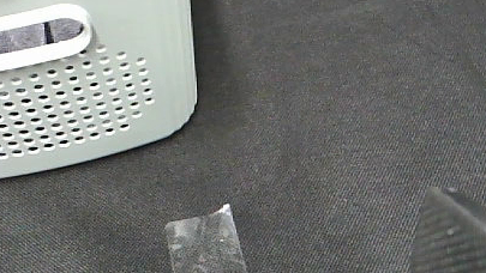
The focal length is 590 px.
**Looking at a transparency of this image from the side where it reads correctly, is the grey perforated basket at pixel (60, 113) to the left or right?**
left

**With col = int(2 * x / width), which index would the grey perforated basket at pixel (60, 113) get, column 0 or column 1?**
column 0

